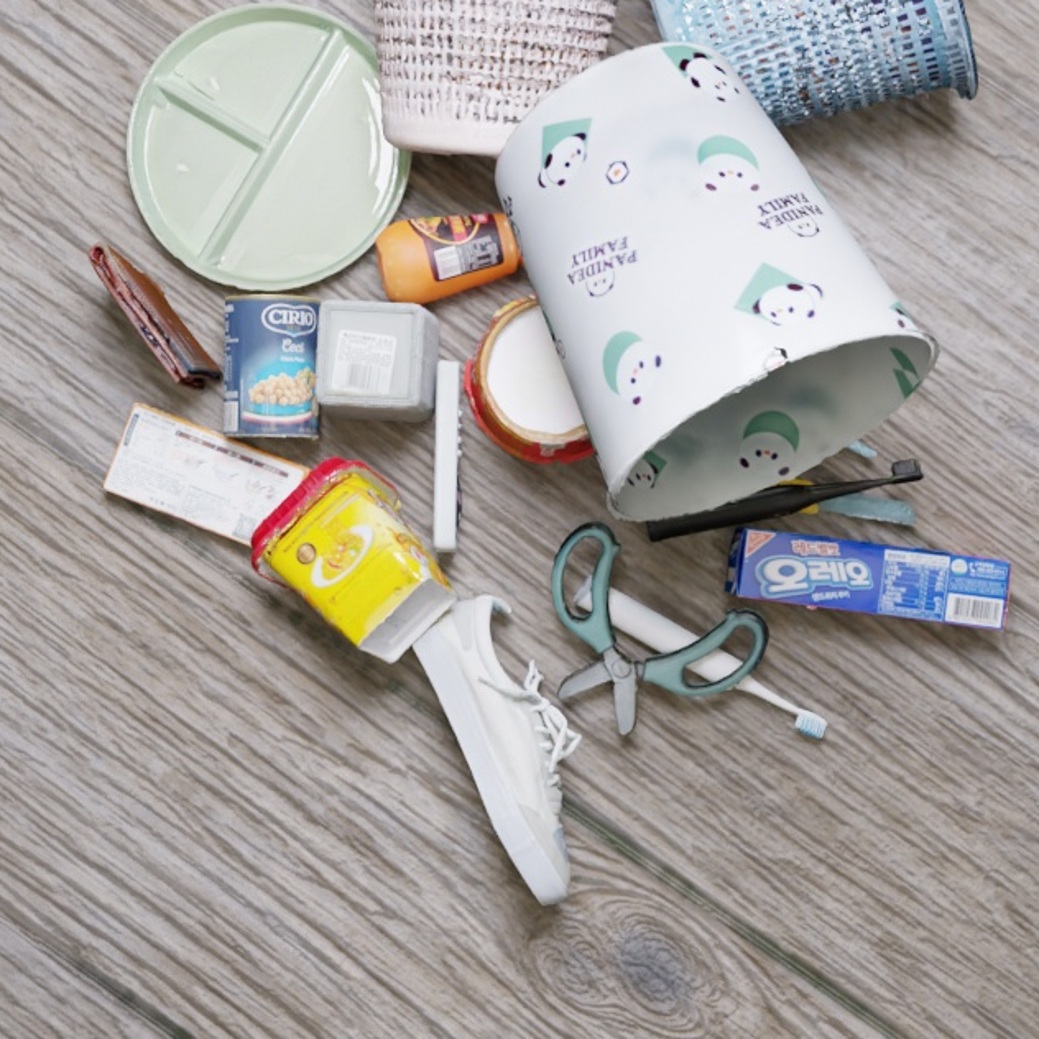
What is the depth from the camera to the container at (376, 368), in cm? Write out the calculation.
Edges: (316, 361), (437, 361)
Real size across the line of sight ~ 9.3 cm
Apparent size = 437 - 316 = 121 px
Focal length ~ 1510 px
Depth = focal length * real size / apparent size = 1510 * 9.3 / 121 = 116.1 cm
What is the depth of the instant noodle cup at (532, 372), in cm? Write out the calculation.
Edges: (507, 304), (567, 463)
Real size across the line of sight ~ 13.0 cm
Apparent size = sqrt((567 - 507)**2 + (463 - 304)**2) = 170 px
Depth = focal length * real size / apparent size = 1510 * 13.0 / 170 = 115.5 cm
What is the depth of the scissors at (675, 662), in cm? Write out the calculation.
Edges: (557, 549), (757, 666)
Real size across the line of sight ~ 18.0 cm
Apparent size = sqrt((757 - 557)**2 + (666 - 549)**2) = 232 px
Depth = focal length * real size / apparent size = 1510 * 18.0 / 232 = 117.2 cm
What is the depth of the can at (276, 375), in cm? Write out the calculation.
Edges: (270, 295), (270, 437)
Real size across the line of sight ~ 11.1 cm
Apparent size = 437 - 295 = 142 px
Depth = focal length * real size / apparent size = 1510 * 11.1 / 142 = 118.0 cm
